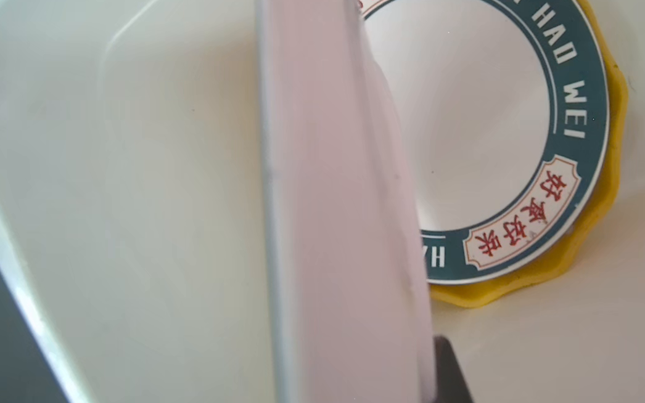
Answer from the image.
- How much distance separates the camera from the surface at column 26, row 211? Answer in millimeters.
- 175 mm
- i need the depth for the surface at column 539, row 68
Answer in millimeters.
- 193 mm
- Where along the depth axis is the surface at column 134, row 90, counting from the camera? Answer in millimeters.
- 210 mm
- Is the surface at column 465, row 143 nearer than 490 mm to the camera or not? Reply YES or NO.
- YES
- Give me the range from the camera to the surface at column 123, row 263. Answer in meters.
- 0.20 m
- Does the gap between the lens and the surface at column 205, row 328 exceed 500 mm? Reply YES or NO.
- NO
